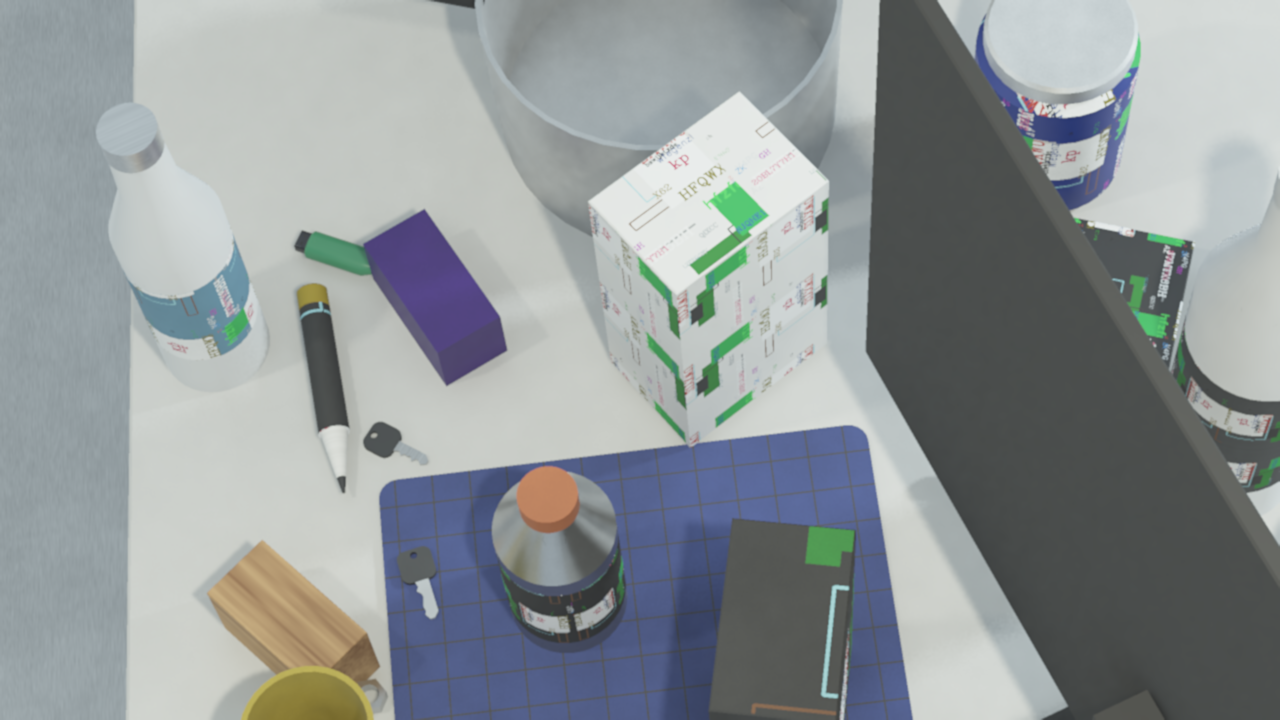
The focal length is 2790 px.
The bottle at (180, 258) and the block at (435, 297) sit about 0.16 meters from each other.
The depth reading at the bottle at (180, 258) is 1.42 meters.
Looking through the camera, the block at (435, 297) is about 1.52 meters away.
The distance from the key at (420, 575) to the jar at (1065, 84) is 0.43 meters.
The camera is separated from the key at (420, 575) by 1.48 meters.
